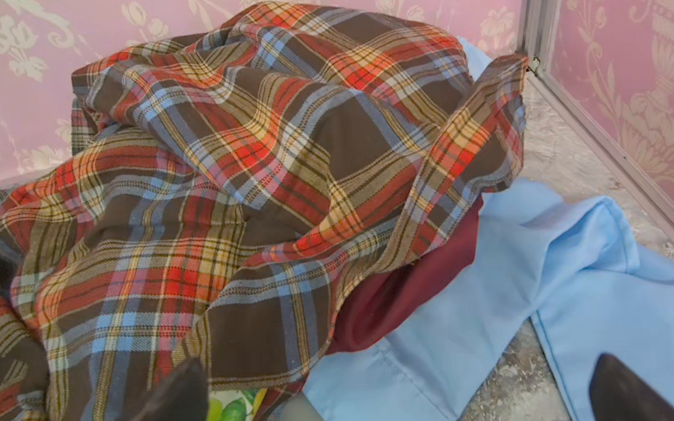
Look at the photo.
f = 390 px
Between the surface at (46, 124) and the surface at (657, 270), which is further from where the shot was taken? surface at (46, 124)
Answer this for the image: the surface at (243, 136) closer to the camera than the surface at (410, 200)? Nope.
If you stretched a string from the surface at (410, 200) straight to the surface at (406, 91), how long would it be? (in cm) 11.0
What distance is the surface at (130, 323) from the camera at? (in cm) 25.3
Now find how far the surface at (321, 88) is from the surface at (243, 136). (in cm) 6.8
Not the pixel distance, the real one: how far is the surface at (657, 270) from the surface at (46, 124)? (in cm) 64.6
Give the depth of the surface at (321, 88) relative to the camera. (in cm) 26.2
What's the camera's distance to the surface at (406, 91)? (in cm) 28.9
